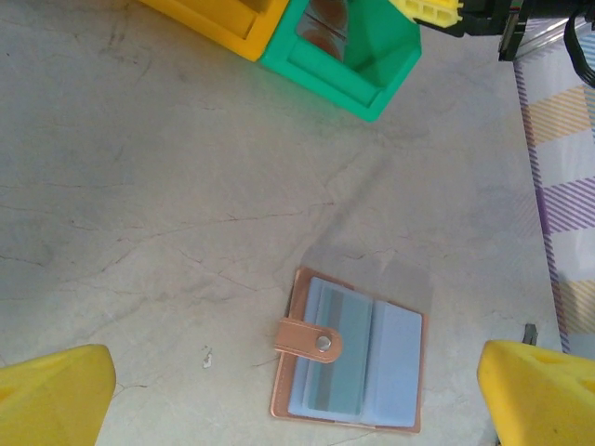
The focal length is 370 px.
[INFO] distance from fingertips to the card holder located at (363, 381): 22 cm
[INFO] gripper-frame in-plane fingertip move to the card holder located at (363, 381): right by 5 cm; down by 16 cm
